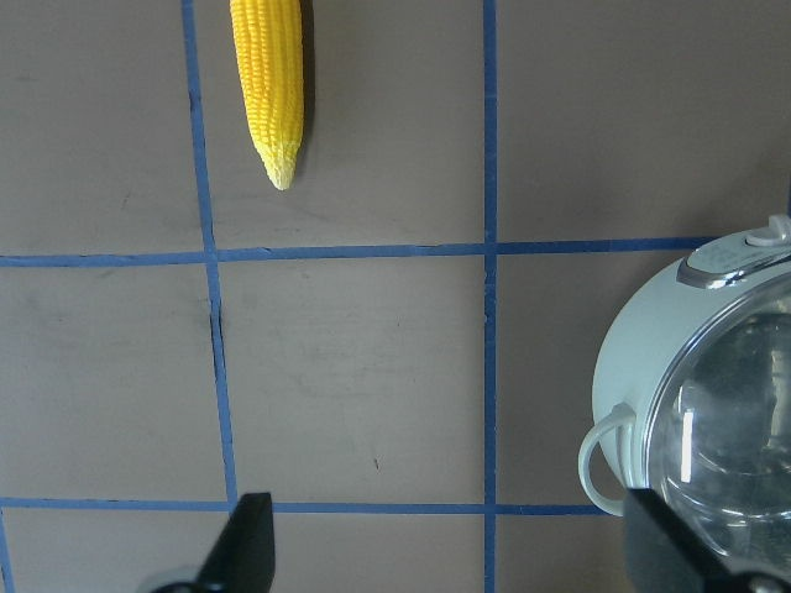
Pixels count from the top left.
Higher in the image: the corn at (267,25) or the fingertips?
the corn at (267,25)
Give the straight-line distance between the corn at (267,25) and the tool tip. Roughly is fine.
about 0.38m
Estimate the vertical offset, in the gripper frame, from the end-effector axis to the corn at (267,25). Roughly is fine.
up by 0.23m
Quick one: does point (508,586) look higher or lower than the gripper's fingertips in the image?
lower
